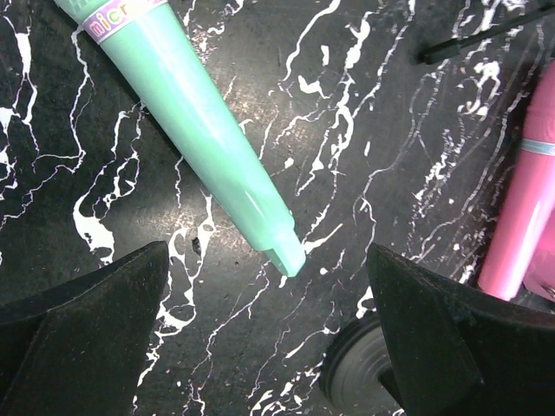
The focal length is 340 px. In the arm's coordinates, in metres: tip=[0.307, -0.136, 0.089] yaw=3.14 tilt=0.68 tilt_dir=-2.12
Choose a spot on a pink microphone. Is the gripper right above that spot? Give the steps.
Pink microphone: at (529, 204)
Going straight down, the gripper lands at: (235, 220)
Gap right in the picture ≈ 0.248 m
Gap up in the picture ≈ -0.014 m, after correcting for the viewing angle (in raw pixels, the point is above the landing spot)
Picture right, in the arm's axes = (cos(yaw), sin(yaw)) = (cos(3.14), sin(3.14)) = (-1.000, 0.002)
Picture up, in the arm's axes = (-sin(yaw), cos(yaw)) = (-0.002, -1.000)
Move = gap right × picture right + gap up × picture up = 0.248 × (-1.000, 0.002) + (-0.014) × (-0.002, -1.000) = (-0.248, 0.014) m
Target = tip + move = (0.307, -0.136) + (-0.248, 0.014) = (0.059, -0.122) m
Length of the move = √((-0.248)² + 0.014²) = 0.248 m
Lined up (within 0.02 m)? 0.248 ≥ 0.02, so no
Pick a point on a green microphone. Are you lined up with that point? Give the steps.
Green microphone: at (141, 35)
Going straight down, the gripper lands at: (235, 220)
Gap right in the picture ≈ -0.041 m
Gap up in the picture ≈ 0.089 m
Picture right, in the arm's axes = (cos(yaw), sin(yaw)) = (cos(3.14), sin(3.14)) = (-1.000, 0.002)
Picture up, in the arm's axes = (-sin(yaw), cos(yaw)) = (-0.002, -1.000)
Move = gap right × picture right + gap up × picture up = -0.041 × (-1.000, 0.002) + 0.089 × (-0.002, -1.000) = (0.041, -0.089) m
Target = tip + move = (0.307, -0.136) + (0.041, -0.089) = (0.348, -0.225) m
Length of the move = √(0.041² + (-0.089)²) = 0.098 m
Lined up (within 0.02 m)? 0.098 ≥ 0.02, so no
